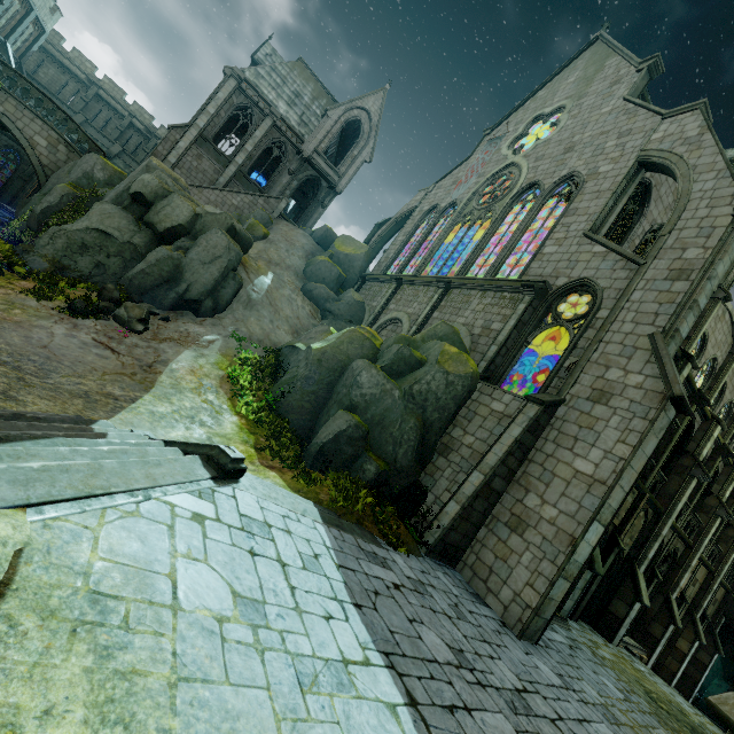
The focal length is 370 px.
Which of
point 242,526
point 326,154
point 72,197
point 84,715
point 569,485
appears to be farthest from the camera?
point 326,154

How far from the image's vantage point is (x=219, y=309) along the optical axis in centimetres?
1631

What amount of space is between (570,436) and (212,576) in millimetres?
10595

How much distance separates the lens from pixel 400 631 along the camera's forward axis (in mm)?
5910

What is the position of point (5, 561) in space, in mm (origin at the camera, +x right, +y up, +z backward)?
(-2898, -1557, -2939)

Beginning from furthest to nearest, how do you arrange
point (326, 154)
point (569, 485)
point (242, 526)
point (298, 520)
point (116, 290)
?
point (326, 154), point (116, 290), point (569, 485), point (298, 520), point (242, 526)

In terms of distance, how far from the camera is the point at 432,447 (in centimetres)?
1262

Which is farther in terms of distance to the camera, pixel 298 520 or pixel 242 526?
pixel 298 520

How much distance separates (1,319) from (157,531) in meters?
10.1

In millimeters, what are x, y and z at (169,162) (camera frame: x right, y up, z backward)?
(-14411, 14913, -26734)

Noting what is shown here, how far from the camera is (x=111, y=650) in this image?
2.85 meters

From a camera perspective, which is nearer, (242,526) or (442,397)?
(242,526)

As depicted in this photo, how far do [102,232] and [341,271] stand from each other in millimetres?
14144

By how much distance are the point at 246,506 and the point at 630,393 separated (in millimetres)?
10775

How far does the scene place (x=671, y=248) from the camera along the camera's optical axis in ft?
40.1

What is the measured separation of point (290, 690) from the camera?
3.56 m

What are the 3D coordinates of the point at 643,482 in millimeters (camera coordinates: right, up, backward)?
(12759, -5310, -16906)

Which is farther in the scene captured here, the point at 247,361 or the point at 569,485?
the point at 247,361

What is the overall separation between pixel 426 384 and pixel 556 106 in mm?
22092

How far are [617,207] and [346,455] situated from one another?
15259mm

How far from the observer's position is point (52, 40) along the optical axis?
35.7 m

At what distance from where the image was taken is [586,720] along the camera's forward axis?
7.38 meters

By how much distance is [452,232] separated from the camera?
24.3 meters
